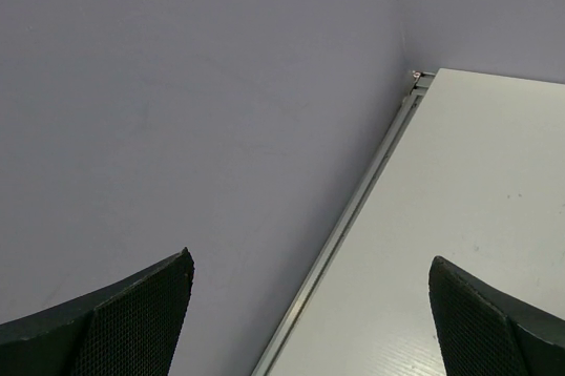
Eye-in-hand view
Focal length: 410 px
The forward offset of the metal strip at (353, 209) from the gripper's fingertips along the gripper's pointing direction is 28 cm.
In the photo, the metal strip at (353, 209) is found to the right of the gripper.
